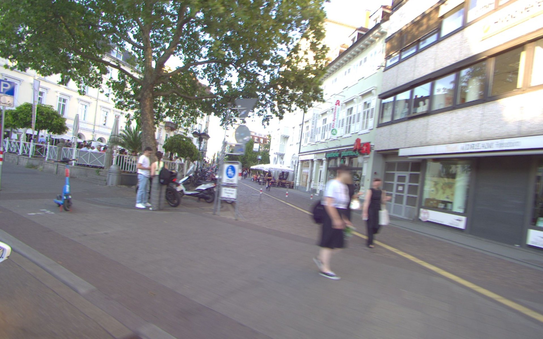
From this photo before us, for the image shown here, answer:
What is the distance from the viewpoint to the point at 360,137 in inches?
773

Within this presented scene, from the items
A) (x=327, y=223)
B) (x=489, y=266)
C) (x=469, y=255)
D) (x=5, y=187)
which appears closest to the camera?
(x=327, y=223)

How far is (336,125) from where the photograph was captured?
22.5 m

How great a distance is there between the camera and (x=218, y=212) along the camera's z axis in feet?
30.0

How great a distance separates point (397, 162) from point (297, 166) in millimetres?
16828

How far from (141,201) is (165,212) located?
100 centimetres

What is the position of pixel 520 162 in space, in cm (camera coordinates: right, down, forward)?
(850, -50, 957)

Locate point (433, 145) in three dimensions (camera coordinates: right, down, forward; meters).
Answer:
(6.77, -1.26, 11.73)

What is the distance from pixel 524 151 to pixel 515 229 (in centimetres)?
273

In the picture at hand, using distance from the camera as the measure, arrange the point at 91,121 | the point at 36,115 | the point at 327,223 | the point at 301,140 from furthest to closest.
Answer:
1. the point at 91,121
2. the point at 301,140
3. the point at 36,115
4. the point at 327,223

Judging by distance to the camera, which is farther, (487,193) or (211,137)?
(211,137)

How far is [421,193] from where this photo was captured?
13.5m

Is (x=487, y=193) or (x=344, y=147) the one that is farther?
(x=344, y=147)

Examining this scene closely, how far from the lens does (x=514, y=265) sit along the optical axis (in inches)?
258

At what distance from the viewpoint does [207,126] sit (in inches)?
2879

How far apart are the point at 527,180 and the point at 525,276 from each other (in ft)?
17.5

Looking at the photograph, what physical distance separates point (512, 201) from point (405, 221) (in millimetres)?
4694

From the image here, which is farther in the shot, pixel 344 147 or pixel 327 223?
pixel 344 147

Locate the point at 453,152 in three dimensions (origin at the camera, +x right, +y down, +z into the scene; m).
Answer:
(6.96, -0.90, 10.73)

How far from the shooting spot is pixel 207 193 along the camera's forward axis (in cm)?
1119

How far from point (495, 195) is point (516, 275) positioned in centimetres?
569

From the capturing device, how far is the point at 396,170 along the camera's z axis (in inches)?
629

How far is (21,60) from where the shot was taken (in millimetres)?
9507
